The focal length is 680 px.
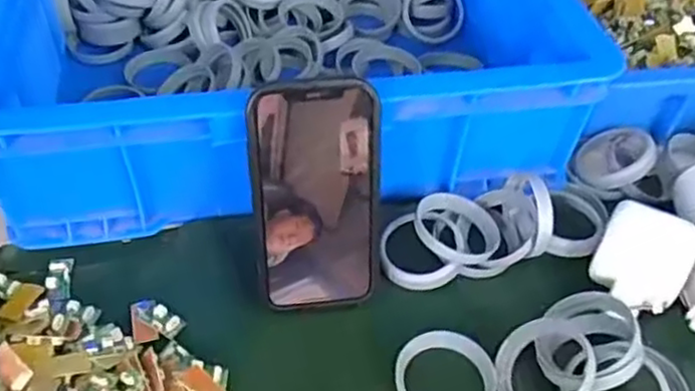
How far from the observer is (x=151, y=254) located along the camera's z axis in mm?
476

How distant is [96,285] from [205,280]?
7.4cm

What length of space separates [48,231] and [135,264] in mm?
63

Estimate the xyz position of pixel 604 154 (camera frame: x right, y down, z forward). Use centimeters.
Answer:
(20.1, -3.2, 54.5)

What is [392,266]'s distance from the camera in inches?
18.37

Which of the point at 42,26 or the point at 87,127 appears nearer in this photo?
the point at 87,127

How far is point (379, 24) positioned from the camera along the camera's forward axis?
0.679 metres

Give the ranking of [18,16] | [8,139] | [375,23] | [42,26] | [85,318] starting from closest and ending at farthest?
[8,139] < [85,318] < [18,16] < [42,26] < [375,23]

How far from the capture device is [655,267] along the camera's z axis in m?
0.438

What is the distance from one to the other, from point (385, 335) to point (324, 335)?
38 millimetres

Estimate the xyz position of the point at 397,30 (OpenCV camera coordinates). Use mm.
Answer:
(48, -160, 664)

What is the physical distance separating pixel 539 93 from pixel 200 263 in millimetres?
254

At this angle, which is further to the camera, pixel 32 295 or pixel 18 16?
pixel 18 16

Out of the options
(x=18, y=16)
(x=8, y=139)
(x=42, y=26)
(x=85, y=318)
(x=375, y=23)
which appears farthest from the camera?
(x=375, y=23)

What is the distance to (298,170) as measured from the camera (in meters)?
0.407

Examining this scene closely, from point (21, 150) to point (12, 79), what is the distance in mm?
90

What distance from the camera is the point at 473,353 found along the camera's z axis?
422mm

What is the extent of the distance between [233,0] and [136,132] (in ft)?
0.887

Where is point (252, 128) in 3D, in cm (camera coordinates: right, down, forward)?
(-5.5, -3.9, 39.1)

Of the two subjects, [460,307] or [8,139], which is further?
[460,307]

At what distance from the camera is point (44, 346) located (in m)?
0.403

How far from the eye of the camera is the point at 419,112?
1.407 feet

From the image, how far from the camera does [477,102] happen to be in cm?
43.9
